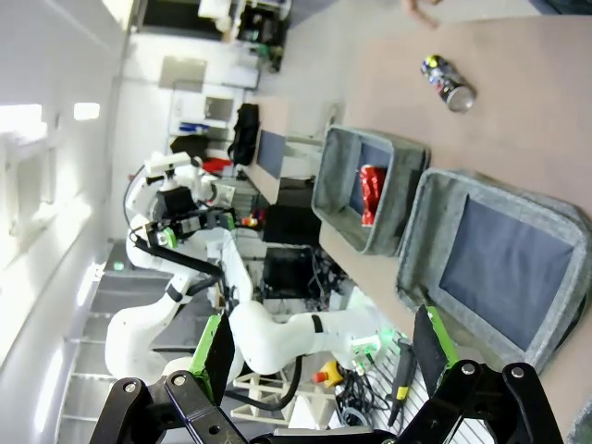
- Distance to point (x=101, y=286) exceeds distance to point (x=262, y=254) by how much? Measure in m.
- 1.36 meters
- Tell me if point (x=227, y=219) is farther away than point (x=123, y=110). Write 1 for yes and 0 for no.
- 0
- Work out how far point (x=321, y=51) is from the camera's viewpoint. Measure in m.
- 3.10 meters
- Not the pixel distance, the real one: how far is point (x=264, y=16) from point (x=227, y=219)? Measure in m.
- 5.09 meters
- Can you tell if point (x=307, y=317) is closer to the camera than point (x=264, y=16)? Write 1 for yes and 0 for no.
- 1
